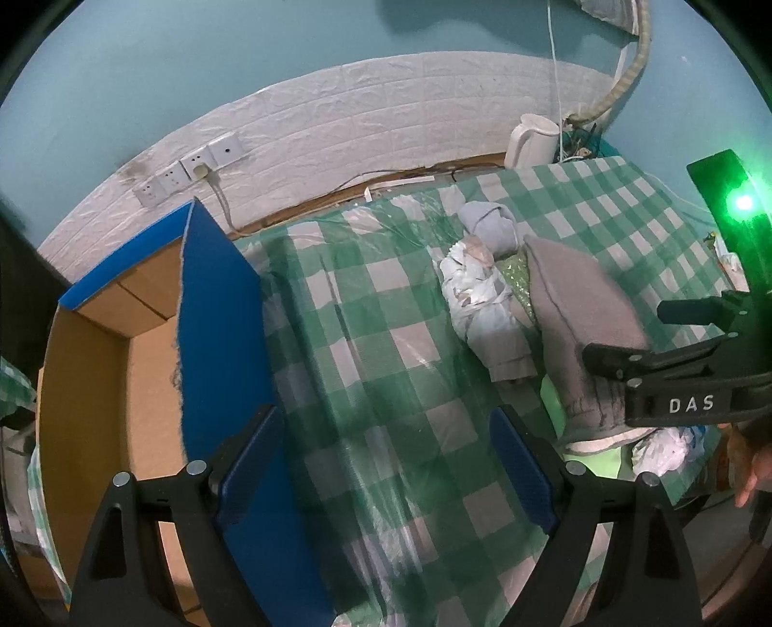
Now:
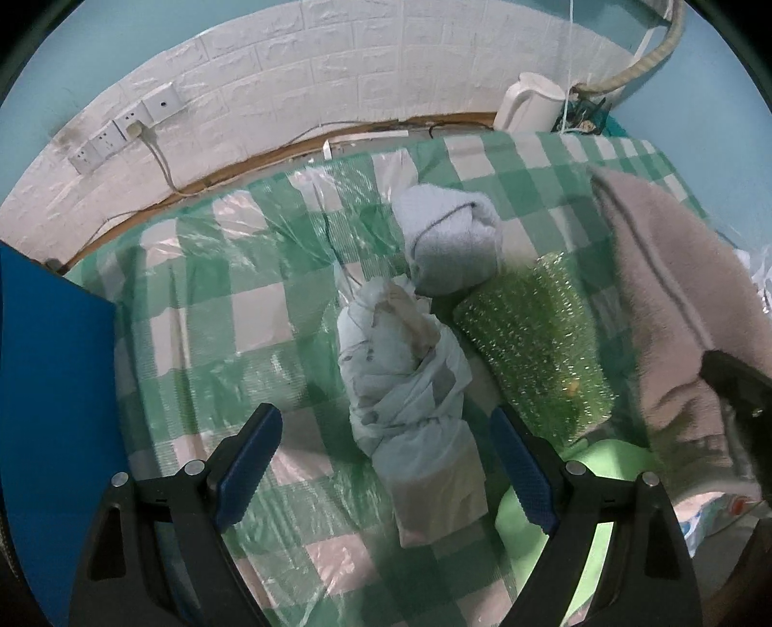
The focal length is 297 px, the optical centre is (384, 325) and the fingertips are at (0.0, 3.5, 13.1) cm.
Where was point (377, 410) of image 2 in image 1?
[470, 294]
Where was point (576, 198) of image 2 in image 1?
[563, 206]
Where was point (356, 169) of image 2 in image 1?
[430, 196]
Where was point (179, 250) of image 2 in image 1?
[322, 239]
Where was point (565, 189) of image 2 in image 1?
[554, 201]
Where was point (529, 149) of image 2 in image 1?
[528, 179]
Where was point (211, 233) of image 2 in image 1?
[344, 230]
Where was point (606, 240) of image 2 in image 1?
[587, 230]
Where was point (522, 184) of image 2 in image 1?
[526, 200]
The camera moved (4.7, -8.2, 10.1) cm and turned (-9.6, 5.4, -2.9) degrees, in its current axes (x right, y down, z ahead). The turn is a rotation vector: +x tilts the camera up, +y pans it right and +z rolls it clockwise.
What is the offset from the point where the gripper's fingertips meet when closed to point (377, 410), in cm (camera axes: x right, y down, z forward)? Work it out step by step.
Same point in image 1: (470, 294)
Lens distortion: small
With the camera's turn undone = (470, 294) rotated by (9.6, -5.4, 2.9) degrees = (445, 247)
Shift in y = 247 − 410 = -163 px
Pixels from centre = 247 − 325 = -78 px
Depth = (focal length × move down − pixels from centre × move ahead) ÷ shift = (297 × (-8.2) − (-78) × 10.1) ÷ (-163) = (-2435.4 − (-787.8)) ÷ (-163) = -1647.6 ÷ (-163) = 10.1 cm
Right of the camera = (x − centre x) × depth ÷ focal length = (377 − 384) × 10.1 ÷ 297 = -0.2 cm
Down from the camera = (y − centre y) × depth ÷ focal length = (410 − 325) × 10.1 ÷ 297 = 2.9 cm
From the fingertips = (right, down, depth) − fingertips = (-0.2, 2.9, 10.1) − (0.0, 3.5, 13.1) = (-0.2, -0.6, -3.0) cm
Between the fingers? maybe
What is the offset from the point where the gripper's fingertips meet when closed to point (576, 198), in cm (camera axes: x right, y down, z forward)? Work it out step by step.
Same point in image 1: (563, 206)
Lens distortion: too large to triangulate
Depth by eye ≈ 18.5 cm
Right of the camera ≈ 15.4 cm
Down from the camera ≈ -10.2 cm
From the fingertips = (right, down, depth) − fingertips = (15.4, -10.2, 18.5) − (0.0, 3.5, 13.1) = (15.4, -13.7, 5.4) cm
Between the fingers? no
